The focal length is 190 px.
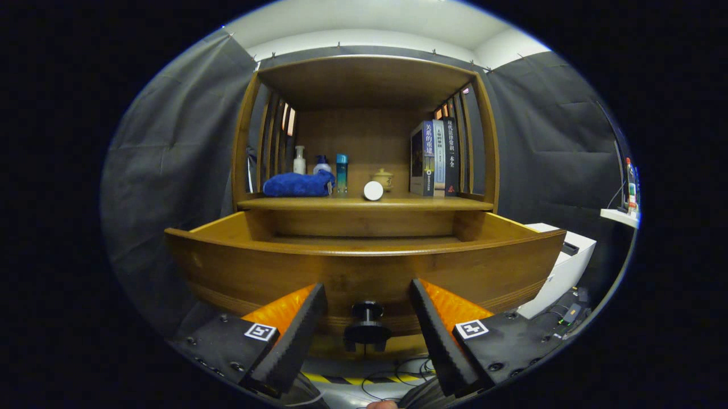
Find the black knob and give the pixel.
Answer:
[367, 326]

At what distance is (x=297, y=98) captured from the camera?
50.6 cm

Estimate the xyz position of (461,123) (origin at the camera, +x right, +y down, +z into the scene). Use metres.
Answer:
(0.283, -0.309, 0.456)

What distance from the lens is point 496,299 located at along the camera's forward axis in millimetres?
168

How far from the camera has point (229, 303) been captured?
0.533ft

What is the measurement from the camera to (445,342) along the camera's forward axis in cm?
6.1

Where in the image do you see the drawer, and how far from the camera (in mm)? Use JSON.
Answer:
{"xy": [364, 267], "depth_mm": 151}

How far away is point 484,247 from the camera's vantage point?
15.4 centimetres

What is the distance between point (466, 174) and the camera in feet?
1.579

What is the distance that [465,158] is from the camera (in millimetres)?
478

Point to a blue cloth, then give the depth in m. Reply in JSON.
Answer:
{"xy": [298, 184], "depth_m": 0.450}

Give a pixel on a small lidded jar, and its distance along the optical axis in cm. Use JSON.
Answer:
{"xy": [382, 178], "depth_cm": 59.8}

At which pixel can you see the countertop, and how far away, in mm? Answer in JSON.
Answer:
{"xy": [364, 202], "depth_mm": 352}

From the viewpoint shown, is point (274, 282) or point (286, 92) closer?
point (274, 282)

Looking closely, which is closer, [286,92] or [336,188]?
[286,92]

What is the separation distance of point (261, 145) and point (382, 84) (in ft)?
1.341

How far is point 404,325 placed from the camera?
164mm

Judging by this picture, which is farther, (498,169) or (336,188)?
(336,188)

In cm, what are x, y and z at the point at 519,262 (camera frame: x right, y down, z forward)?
(18.1, 7.0, 16.1)

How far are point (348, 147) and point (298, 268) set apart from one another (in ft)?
2.058

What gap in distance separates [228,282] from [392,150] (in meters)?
0.684

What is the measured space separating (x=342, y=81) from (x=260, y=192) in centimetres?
43.9
